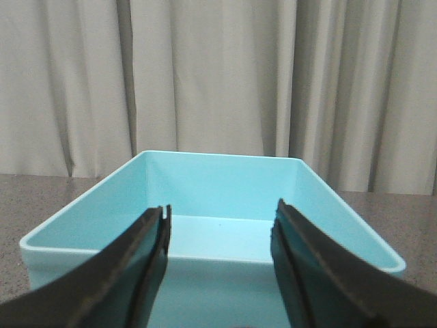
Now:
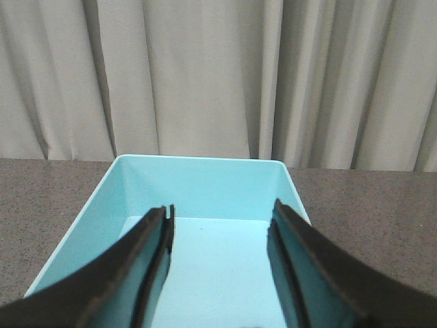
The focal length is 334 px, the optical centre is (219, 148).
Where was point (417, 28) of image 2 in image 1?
[420, 53]
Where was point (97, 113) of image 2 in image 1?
[122, 130]
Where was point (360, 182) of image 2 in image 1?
[379, 200]
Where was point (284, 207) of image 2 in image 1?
on the gripper
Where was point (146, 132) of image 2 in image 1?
[167, 149]
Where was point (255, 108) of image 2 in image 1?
[271, 129]
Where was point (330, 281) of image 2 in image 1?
on the gripper
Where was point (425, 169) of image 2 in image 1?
out of view
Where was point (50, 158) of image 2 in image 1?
[73, 176]
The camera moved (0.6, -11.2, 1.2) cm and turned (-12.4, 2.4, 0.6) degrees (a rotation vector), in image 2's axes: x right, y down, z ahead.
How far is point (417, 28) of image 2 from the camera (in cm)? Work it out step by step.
Match in image 1: (420, 53)
Lens distortion: small
With the camera's turn undone = (420, 53) rotated by (12.4, -2.4, -0.6) degrees = (417, -30)
Disparity in y = -30 - 28 = -58 px
Pixels from centre = -30 - 148 = -178 px
Depth = (focal length * move down - pixels from centre * move ahead) / disparity = (334 * (-11.2) - (-178) * 1.2) / (-58) = (-3740.8 - (-213.6)) / (-58) = -3527.2 / (-58) = 60.8 cm
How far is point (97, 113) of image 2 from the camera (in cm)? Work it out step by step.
Match in image 1: (122, 130)
Lens distortion: small
With the camera's turn undone = (122, 130) rotated by (12.4, -2.4, -0.6) degrees = (102, 56)
Disparity in y = 56 - 113 = -57 px
Pixels from centre = 56 - 148 = -92 px
Depth = (focal length * move down - pixels from centre * move ahead) / disparity = (334 * (-11.2) - (-92) * 1.2) / (-57) = (-3740.8 - (-110.4)) / (-57) = -3630.4 / (-57) = 63.7 cm
